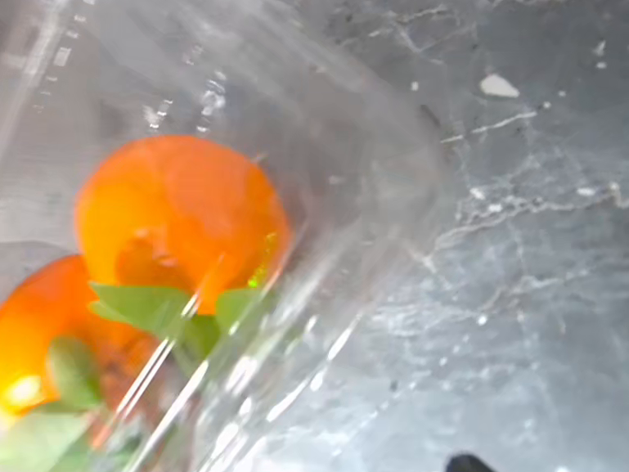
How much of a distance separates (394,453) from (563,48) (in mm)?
112

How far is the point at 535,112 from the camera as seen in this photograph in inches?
6.17

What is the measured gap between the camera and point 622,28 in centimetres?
14.8

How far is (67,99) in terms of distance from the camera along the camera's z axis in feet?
0.77

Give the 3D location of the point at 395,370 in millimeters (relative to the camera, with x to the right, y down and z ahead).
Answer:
(20, 35, 176)

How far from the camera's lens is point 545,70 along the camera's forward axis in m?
0.15

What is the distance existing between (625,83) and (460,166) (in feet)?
0.13

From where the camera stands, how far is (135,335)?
0.15 meters

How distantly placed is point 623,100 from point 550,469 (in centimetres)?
8.5

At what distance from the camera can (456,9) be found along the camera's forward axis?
0.534 ft

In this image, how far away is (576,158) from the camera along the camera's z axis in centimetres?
15.4

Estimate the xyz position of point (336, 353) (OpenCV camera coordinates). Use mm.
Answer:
(4, 33, 184)

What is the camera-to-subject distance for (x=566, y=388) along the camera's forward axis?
158mm

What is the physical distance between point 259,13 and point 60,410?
13.8 cm

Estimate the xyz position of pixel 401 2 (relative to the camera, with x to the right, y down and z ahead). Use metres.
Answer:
(0.024, -0.066, 0.169)

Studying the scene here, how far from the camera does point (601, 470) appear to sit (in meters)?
0.16
